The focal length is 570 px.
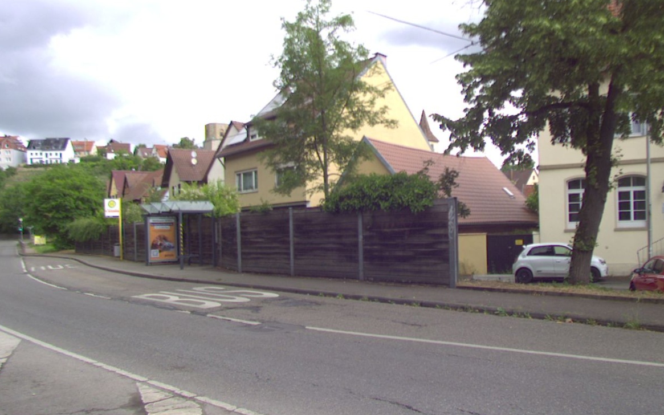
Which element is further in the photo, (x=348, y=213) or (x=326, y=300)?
(x=348, y=213)

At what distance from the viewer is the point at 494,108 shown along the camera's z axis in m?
15.2

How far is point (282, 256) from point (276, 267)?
1.51 ft

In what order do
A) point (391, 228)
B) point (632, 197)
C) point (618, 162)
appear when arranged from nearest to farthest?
point (618, 162) < point (391, 228) < point (632, 197)

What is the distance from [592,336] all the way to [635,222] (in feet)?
58.4

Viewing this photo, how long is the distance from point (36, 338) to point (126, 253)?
24.2m

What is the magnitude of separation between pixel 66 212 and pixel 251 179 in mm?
20687

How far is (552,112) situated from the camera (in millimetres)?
15082

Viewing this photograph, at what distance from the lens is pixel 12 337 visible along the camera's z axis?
30.2 ft

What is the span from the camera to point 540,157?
80.6 feet

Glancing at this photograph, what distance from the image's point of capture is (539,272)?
72.4 feet

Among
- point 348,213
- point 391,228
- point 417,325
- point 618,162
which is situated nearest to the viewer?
point 417,325

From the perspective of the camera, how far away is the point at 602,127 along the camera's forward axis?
13081 millimetres

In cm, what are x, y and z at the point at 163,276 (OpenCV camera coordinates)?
(-601, 240, 2055)

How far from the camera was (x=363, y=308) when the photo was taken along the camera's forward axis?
11400mm

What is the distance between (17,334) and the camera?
9.40 metres

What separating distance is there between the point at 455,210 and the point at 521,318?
4018 mm

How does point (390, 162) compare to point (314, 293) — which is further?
point (390, 162)

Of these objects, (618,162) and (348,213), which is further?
(348,213)

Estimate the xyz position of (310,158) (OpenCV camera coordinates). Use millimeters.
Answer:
(-684, -1547, 18833)

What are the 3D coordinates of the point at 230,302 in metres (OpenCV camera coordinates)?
(-2.33, 2.15, 13.17)

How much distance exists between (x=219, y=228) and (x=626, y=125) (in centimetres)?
1491

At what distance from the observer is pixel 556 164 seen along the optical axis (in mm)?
24309
